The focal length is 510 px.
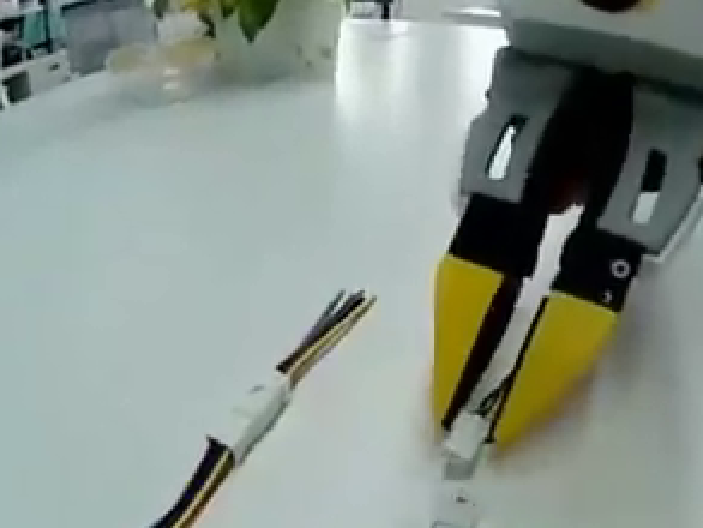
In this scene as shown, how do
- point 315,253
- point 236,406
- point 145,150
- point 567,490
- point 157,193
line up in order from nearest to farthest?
1. point 567,490
2. point 236,406
3. point 315,253
4. point 157,193
5. point 145,150

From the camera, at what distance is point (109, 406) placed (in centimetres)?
17.0

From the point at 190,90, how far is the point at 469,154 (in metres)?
0.598

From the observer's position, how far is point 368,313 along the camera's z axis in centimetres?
21.2

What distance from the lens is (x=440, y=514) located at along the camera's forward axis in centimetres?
12.7

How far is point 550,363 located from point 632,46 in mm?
102

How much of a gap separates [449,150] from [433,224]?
0.442 feet

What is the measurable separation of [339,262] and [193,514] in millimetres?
144

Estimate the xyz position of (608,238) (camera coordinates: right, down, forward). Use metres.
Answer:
(0.075, -0.009, 0.136)

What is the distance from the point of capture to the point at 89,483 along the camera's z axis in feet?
0.460

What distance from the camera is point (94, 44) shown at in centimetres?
267.0

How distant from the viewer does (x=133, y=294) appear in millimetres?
234

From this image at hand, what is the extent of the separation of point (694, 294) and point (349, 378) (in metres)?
0.181

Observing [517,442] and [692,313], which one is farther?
[692,313]

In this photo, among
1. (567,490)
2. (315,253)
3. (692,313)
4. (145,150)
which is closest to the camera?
(567,490)

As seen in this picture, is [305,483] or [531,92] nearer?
[305,483]

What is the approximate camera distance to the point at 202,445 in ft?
0.508

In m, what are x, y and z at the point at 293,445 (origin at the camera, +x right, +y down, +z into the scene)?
(-0.020, 0.057, 0.154)

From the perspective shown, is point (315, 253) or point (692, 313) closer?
point (692, 313)

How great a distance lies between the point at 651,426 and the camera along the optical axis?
14.7 centimetres

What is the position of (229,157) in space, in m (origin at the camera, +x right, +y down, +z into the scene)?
(-0.101, -0.086, 0.398)

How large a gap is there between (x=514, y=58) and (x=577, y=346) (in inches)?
4.16

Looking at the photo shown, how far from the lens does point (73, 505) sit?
0.434 feet
